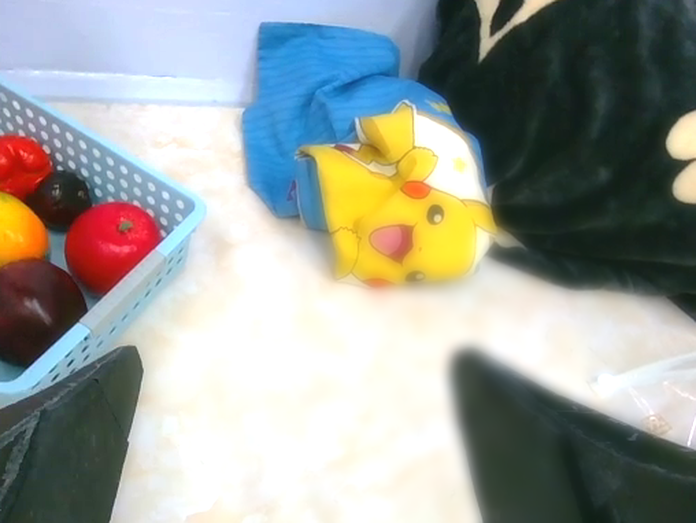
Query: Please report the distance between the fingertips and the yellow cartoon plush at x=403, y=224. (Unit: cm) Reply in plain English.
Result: Straight-line range from the fingertips to the yellow cartoon plush at x=403, y=224: 35.8 centimeters.
